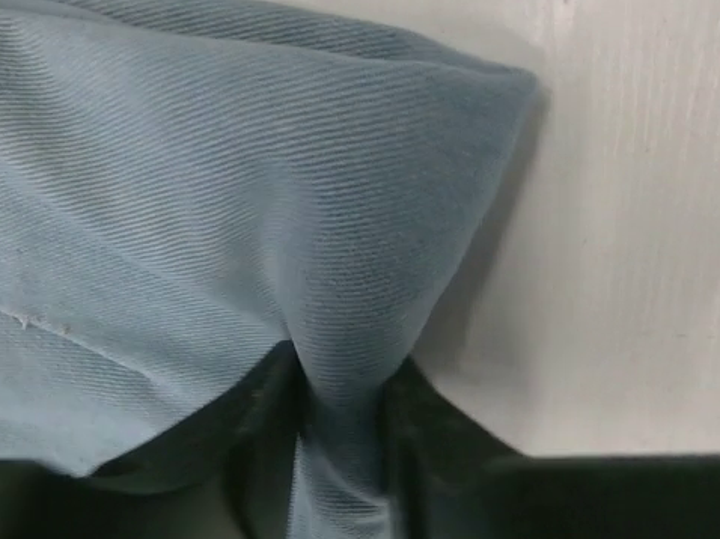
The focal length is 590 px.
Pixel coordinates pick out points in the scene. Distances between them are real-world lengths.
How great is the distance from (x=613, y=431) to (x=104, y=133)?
0.130 meters

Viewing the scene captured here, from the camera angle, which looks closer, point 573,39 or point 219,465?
point 219,465

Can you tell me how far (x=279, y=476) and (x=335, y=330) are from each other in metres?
0.028

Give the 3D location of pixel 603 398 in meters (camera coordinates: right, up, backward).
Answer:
(0.055, -0.029, -0.131)

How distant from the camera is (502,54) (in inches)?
4.30

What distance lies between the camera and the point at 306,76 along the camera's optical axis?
9.9cm

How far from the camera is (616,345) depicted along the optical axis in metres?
0.124

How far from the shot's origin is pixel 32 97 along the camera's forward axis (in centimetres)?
12.8

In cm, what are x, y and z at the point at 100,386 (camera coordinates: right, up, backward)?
(-7.3, -3.3, -16.5)

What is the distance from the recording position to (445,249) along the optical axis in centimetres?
10.9

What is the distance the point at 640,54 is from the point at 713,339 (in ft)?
0.188

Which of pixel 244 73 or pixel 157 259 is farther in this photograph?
pixel 157 259

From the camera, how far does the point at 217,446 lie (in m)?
0.081

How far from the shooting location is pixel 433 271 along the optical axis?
0.110m

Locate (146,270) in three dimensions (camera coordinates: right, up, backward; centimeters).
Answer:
(-5.0, 0.0, -13.8)

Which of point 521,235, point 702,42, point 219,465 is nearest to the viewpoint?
point 219,465

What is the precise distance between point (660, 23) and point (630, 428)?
8.4 cm

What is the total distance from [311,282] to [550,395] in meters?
0.065

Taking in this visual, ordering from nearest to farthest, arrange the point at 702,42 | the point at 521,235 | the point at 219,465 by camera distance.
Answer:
the point at 219,465, the point at 702,42, the point at 521,235

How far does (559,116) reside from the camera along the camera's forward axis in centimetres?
11.0

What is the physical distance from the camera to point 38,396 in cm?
17.8

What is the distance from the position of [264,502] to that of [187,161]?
66 mm
